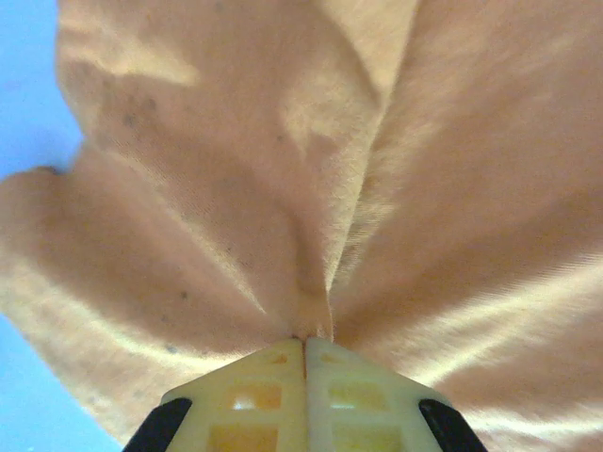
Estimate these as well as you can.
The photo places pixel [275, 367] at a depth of 7.7cm.
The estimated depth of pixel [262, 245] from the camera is 10.7cm.
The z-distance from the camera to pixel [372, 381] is 7.1cm.
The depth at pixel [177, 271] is 12.1cm.
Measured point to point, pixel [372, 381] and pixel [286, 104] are 6.8cm apart.
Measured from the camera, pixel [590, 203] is 8.7cm away.
